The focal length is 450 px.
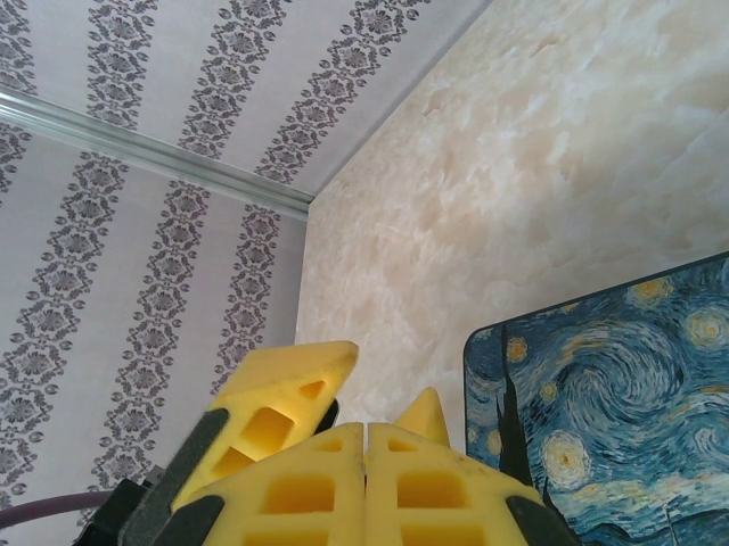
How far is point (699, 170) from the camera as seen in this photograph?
0.239m

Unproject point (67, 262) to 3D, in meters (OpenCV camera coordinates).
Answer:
(-0.431, -0.023, 0.644)

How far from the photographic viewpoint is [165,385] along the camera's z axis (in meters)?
0.657

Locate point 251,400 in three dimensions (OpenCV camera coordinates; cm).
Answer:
(-2.8, 3.1, 11.1)

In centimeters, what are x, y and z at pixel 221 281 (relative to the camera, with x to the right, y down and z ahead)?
(-24.1, 0.6, 75.3)

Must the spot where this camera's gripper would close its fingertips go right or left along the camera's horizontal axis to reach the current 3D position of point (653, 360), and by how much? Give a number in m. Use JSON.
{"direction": "right", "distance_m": 0.107}

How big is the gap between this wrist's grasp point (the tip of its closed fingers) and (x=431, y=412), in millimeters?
32

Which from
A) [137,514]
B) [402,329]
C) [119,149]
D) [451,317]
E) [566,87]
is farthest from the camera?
[119,149]

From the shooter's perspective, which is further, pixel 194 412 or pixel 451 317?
pixel 194 412

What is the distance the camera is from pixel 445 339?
392mm

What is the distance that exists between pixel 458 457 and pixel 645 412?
126mm

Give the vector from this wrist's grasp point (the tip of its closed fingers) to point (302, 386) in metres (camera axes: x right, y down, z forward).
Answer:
(-0.017, -0.007, 0.022)

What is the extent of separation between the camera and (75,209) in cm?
67.3

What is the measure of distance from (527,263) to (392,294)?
7.33 inches

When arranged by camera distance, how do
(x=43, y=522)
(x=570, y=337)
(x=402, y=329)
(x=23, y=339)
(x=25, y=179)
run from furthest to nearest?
(x=25, y=179)
(x=23, y=339)
(x=43, y=522)
(x=402, y=329)
(x=570, y=337)

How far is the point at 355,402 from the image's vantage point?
19.72 inches

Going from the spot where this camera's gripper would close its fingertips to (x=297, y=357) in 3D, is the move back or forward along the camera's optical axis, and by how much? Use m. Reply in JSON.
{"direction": "forward", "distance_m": 0.031}

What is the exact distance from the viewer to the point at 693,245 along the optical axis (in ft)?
0.764

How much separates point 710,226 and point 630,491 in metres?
0.148

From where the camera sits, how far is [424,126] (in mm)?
517

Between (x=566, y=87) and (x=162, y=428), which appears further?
(x=162, y=428)

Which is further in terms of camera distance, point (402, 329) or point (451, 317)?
point (402, 329)

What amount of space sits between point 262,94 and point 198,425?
2.045 feet

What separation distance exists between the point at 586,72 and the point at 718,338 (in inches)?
9.84

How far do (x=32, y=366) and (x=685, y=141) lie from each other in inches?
28.72

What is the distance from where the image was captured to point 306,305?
708mm

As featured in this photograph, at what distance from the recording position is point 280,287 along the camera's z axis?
79.9cm
